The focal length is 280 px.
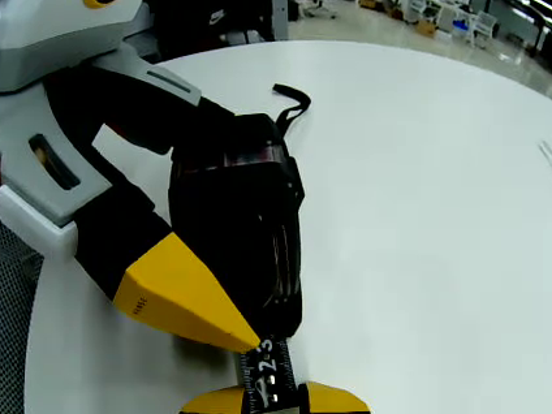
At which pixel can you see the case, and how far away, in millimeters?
(240, 229), 96 millimeters

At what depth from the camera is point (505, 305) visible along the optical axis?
0.421 ft

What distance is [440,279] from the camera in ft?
0.47

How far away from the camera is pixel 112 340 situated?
0.13 m

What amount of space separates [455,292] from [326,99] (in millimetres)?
211

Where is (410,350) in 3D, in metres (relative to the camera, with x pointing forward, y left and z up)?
(0.120, -0.073, -0.074)

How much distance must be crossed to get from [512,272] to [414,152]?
12.7 centimetres

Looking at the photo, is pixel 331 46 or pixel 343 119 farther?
pixel 331 46

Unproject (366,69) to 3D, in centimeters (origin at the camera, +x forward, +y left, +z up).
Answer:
(31.8, -11.6, 18.5)

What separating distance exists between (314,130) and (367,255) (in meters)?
0.12

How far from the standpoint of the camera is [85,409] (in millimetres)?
99

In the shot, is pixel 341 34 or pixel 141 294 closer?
pixel 141 294

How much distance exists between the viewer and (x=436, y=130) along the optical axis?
0.24 meters

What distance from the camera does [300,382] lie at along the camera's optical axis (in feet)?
0.38

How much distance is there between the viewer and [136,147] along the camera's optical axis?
246 mm

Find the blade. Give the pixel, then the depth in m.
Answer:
[270,372], 0.100 m

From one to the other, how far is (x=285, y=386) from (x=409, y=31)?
3.95 meters

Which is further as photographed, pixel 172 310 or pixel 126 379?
pixel 126 379

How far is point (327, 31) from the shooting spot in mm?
2485
